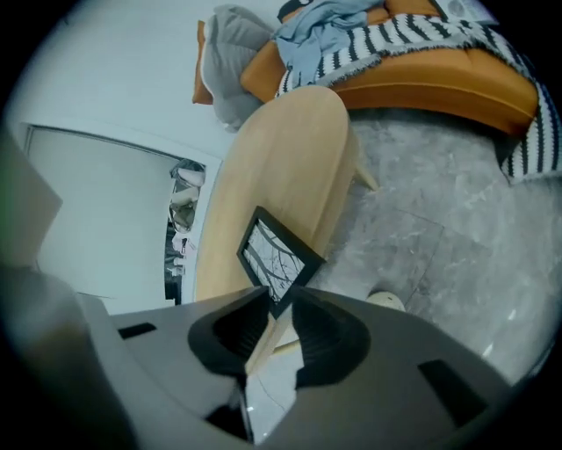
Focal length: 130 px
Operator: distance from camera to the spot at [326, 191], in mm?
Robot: ~155 mm
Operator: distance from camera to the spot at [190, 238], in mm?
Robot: ~1165 mm
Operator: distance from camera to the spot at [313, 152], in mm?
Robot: ~178 mm
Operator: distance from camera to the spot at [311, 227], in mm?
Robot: ~163 mm
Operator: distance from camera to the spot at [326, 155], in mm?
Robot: ~161 mm
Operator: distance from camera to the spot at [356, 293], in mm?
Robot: ~476 mm
